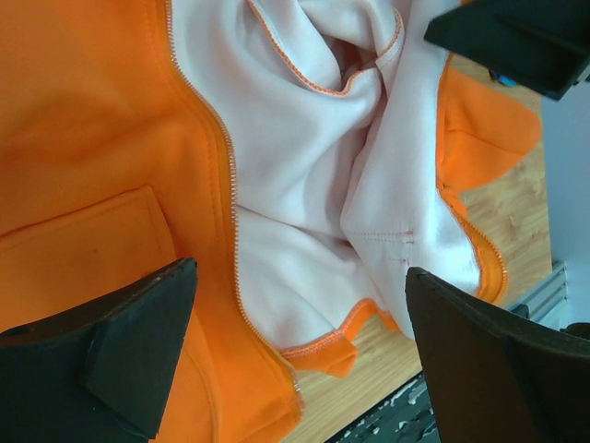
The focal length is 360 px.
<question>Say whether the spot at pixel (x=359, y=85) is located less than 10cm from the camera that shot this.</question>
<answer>No.</answer>
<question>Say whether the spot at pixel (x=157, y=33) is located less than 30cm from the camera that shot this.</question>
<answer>Yes.</answer>
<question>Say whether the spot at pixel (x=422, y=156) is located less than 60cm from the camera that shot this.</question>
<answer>Yes.</answer>
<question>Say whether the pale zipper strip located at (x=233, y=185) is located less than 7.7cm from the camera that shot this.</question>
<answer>No.</answer>
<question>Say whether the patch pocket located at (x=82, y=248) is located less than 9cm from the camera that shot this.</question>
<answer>No.</answer>
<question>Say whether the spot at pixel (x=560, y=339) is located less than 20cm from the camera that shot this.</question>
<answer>Yes.</answer>
